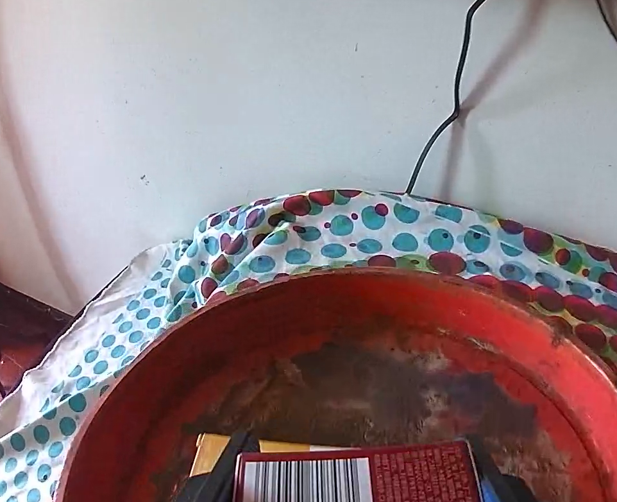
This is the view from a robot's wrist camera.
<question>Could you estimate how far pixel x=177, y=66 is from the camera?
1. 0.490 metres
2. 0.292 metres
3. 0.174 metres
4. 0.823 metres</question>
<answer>1. 0.490 metres</answer>
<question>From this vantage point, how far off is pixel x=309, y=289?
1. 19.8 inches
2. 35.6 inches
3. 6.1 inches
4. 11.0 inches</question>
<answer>4. 11.0 inches</answer>
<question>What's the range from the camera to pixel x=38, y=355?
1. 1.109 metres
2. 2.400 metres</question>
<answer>1. 1.109 metres</answer>
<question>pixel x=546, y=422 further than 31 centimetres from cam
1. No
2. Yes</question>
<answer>1. No</answer>
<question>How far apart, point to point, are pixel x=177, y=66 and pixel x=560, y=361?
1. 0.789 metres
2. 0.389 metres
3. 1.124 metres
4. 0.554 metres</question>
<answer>4. 0.554 metres</answer>
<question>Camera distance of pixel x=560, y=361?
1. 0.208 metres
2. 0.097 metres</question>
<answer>1. 0.208 metres</answer>
